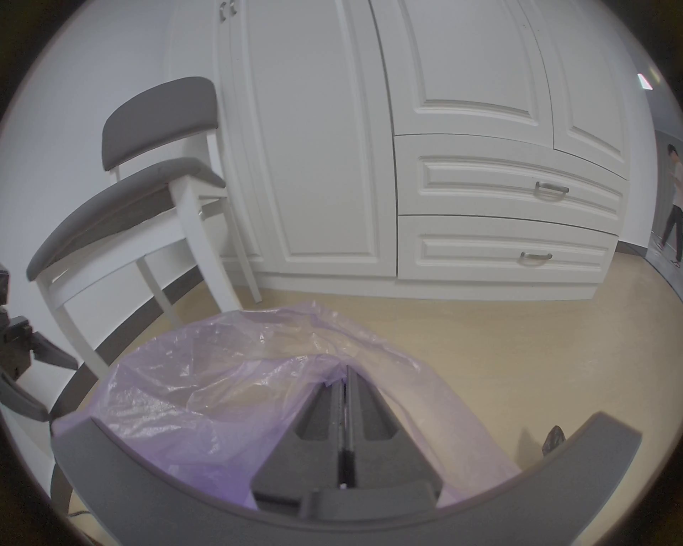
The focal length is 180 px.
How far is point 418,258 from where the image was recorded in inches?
18.53

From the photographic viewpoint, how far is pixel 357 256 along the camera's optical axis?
526 mm

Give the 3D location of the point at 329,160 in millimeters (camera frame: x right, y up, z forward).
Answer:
(-29, 273, 401)

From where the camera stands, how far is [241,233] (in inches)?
23.27

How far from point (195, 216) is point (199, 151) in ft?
1.795

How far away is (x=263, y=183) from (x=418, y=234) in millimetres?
447

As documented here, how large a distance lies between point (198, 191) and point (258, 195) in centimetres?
33.0

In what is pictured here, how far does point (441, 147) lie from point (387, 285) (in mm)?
396

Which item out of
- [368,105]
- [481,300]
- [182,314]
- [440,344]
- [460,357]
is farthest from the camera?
[182,314]

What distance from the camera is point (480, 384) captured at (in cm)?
28.6

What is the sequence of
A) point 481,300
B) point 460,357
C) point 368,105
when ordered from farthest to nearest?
point 481,300 > point 460,357 > point 368,105

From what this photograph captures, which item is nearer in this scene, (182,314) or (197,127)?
(197,127)

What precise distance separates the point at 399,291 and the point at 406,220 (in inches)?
8.89

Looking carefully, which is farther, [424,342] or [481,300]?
[481,300]

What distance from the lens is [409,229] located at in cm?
43.6

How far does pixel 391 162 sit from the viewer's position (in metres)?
0.367

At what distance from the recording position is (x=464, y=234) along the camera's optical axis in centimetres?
39.9

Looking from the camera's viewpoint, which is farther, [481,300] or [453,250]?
[481,300]

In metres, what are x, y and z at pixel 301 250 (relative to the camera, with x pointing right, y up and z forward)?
(-0.123, 0.074, 0.564)

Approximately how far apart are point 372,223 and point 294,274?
13.05 inches

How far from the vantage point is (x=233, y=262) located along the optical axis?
0.687 metres

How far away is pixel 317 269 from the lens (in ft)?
1.929

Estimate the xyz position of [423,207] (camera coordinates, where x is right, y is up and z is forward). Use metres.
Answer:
(0.191, 0.156, 0.398)
